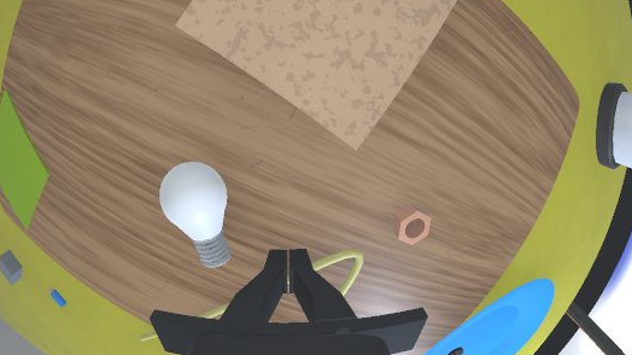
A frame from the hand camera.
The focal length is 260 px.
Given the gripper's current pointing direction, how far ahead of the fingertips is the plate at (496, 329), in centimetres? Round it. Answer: 1
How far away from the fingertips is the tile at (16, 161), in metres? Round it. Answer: 0.24
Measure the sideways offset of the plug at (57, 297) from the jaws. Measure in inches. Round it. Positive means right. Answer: -9
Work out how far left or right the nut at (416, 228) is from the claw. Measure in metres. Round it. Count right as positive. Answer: 0.08
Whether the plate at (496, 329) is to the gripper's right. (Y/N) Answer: Y.
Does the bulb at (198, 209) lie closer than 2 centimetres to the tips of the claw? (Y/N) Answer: N.
